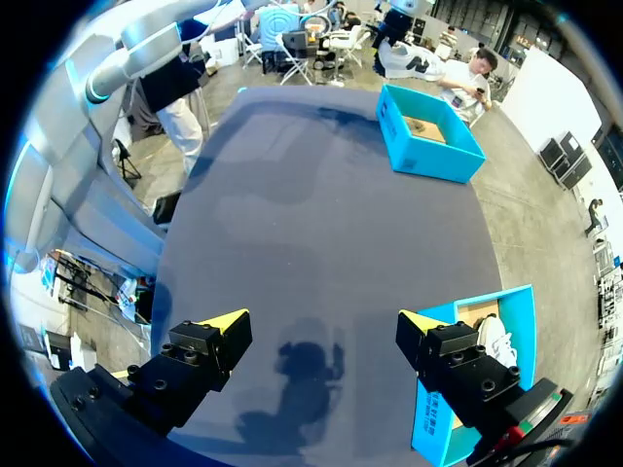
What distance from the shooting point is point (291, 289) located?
0.419 meters

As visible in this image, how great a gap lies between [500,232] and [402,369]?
6.493 ft

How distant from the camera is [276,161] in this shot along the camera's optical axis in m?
0.565

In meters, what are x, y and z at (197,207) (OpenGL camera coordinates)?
(-0.354, 0.087, -0.484)

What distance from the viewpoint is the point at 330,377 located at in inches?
13.65

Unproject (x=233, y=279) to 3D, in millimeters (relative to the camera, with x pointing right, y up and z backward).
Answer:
(-204, -90, -417)

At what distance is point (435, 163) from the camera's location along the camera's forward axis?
0.527 metres

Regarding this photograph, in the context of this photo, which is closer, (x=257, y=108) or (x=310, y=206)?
(x=310, y=206)

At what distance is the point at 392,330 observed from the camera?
0.394 meters

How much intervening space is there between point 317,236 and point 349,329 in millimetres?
218

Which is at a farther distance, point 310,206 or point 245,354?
point 310,206

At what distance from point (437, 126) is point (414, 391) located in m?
0.980

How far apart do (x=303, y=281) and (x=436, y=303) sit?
1.048 feet

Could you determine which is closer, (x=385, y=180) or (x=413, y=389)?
(x=413, y=389)

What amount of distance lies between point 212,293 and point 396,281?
1.369 ft

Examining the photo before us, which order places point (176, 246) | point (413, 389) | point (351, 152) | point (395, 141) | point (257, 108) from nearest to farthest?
point (413, 389) < point (176, 246) < point (395, 141) < point (351, 152) < point (257, 108)

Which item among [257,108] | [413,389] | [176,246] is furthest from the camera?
[257,108]

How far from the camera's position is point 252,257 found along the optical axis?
44.2cm

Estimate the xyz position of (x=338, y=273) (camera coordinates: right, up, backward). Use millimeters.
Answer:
(29, -75, -440)

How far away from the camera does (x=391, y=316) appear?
16.01 inches

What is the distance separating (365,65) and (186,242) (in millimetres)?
4386

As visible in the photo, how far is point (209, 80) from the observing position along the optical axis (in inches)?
99.05

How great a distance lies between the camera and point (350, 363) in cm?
36.2
